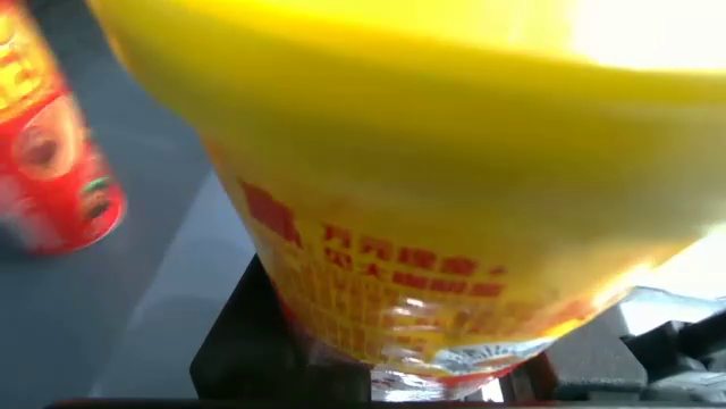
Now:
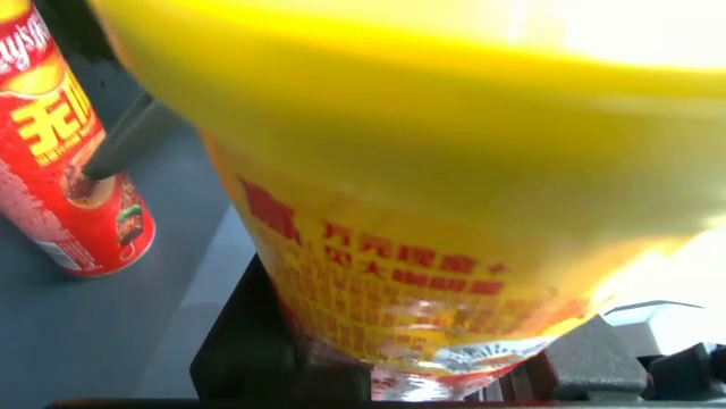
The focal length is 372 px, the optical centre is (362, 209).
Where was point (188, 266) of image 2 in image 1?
[160, 244]
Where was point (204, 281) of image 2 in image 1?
[177, 259]
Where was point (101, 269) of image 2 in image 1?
[62, 247]
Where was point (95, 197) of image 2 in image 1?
[60, 164]
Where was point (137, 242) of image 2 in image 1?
[103, 218]
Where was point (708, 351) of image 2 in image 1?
[676, 329]
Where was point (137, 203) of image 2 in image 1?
[106, 175]
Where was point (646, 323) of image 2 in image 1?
[618, 305]
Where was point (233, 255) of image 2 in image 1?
[207, 233]
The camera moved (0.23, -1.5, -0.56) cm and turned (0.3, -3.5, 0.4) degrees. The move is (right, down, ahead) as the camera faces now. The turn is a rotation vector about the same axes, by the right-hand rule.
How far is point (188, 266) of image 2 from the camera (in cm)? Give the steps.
Same point in image 1: (160, 244)
Lens distortion: small
Without the rotation = (160, 244) rotated by (-0.3, 3.5, -0.4) degrees = (189, 246)
Shift in y = 246 - 266 = -20 px
Pixels from centre = 246 - 209 = 37 px
Depth = (focal length × move down - pixels from centre × move ahead) / shift = (372 × (-1.5) - 37 × (-0.56)) / (-20) = (-558 - (-20.72)) / (-20) = -537.28 / (-20) = 26.9 cm
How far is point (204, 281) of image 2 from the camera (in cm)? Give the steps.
Same point in image 1: (177, 259)
Lens distortion: small
Without the rotation = (177, 259) rotated by (-0.3, 3.5, -0.4) degrees = (205, 261)
Shift in y = 261 - 281 = -20 px
Pixels from centre = 261 - 209 = 52 px
Depth = (focal length × move down - pixels from centre × move ahead) / shift = (372 × (-1.5) - 52 × (-0.56)) / (-20) = (-558 - (-29.12)) / (-20) = -528.88 / (-20) = 26.4 cm
